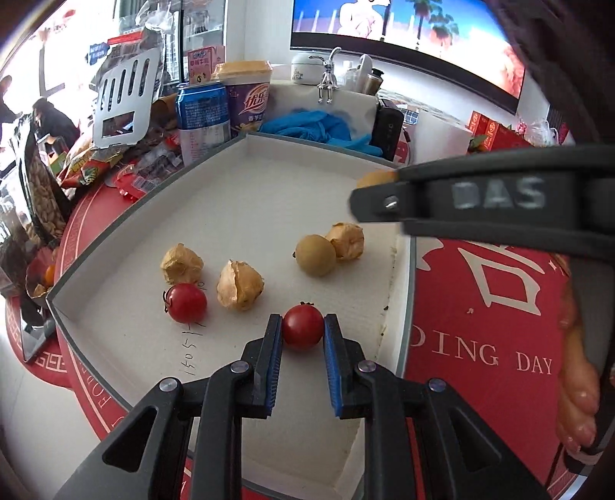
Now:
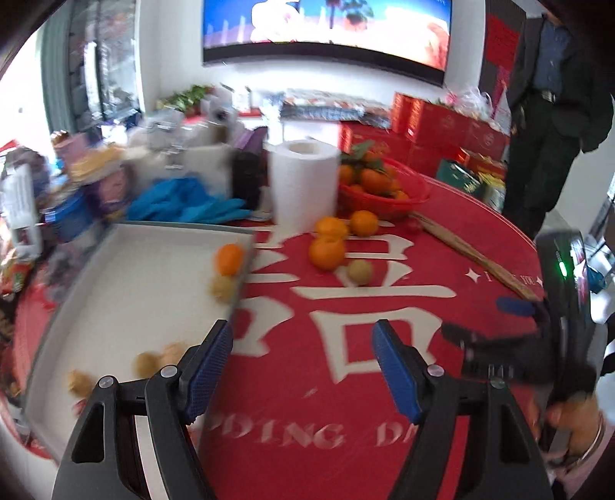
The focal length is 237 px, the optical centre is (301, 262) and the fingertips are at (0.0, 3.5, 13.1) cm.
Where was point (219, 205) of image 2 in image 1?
[363, 146]
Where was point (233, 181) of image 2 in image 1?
[372, 132]
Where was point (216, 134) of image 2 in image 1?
[368, 86]
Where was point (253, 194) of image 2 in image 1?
[391, 149]
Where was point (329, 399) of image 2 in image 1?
[483, 320]
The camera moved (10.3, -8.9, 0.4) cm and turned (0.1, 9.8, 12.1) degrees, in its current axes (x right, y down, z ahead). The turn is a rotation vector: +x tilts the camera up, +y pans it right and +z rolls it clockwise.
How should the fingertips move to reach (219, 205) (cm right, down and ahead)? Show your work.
Same point in image 1: (363, 146)
Lens distortion: too large to triangulate
Estimated depth ~ 28.0 cm
Right of the camera ~ -10.4 cm
Down from the camera ~ -7.1 cm
From the fingertips = (right, down, depth) - fingertips = (-10.4, -7.1, 28.0) - (0.0, 3.5, 13.1) = (-10.4, -10.6, 14.9) cm
Between the fingers? no
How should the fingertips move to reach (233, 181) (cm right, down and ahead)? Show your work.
Same point in image 1: (372, 132)
Lens distortion: too large to triangulate
Estimated depth ~ 28.9 cm
Right of the camera ~ -9.0 cm
Down from the camera ~ -10.7 cm
From the fingertips = (right, down, depth) - fingertips = (-9.0, -10.7, 28.9) - (0.0, 3.5, 13.1) = (-9.0, -14.2, 15.8) cm
Between the fingers? no
